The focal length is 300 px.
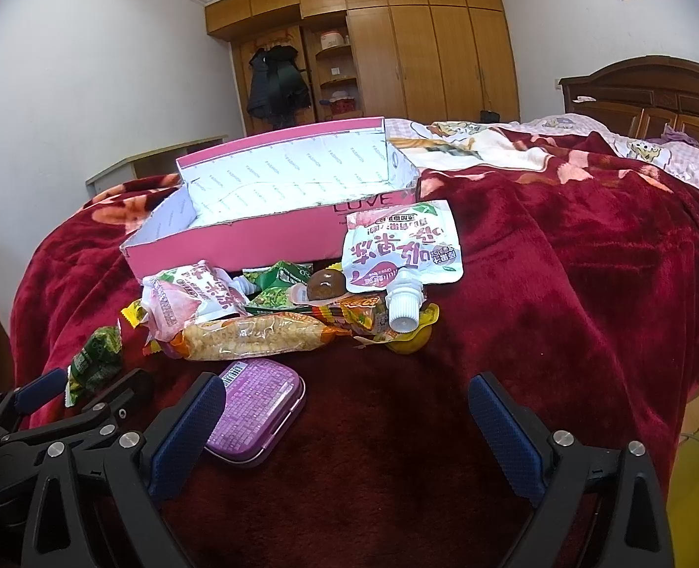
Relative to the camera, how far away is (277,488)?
0.335 ft

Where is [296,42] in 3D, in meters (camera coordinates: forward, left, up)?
(2.544, 0.589, 2.684)

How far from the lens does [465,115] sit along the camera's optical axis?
245.8cm

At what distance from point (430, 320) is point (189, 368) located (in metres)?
0.15

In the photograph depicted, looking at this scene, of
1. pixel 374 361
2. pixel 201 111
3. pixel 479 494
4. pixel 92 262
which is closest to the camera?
pixel 479 494

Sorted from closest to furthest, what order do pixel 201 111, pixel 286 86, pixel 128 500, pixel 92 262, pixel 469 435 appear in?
1. pixel 128 500
2. pixel 469 435
3. pixel 92 262
4. pixel 201 111
5. pixel 286 86

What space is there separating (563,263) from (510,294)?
91 millimetres

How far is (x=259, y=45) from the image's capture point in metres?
2.61

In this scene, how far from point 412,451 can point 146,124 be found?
2.38m

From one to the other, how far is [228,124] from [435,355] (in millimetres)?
3435

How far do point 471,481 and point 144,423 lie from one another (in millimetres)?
173

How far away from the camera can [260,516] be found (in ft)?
0.30

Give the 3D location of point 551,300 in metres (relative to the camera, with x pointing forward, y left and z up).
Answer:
(0.146, -0.116, -0.009)

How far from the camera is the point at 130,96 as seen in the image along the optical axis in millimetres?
1354

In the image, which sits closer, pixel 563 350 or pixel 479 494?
pixel 479 494

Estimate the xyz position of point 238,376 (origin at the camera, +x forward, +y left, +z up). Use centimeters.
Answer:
(14.2, 5.6, -4.7)

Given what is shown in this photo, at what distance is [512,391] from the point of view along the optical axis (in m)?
0.12

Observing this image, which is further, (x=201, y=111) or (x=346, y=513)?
(x=201, y=111)

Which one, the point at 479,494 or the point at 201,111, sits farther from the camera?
the point at 201,111

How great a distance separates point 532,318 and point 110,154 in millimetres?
2076

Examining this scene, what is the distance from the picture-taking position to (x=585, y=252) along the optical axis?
0.655 feet

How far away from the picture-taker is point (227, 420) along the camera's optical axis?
0.12 meters

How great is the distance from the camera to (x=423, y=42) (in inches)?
83.64
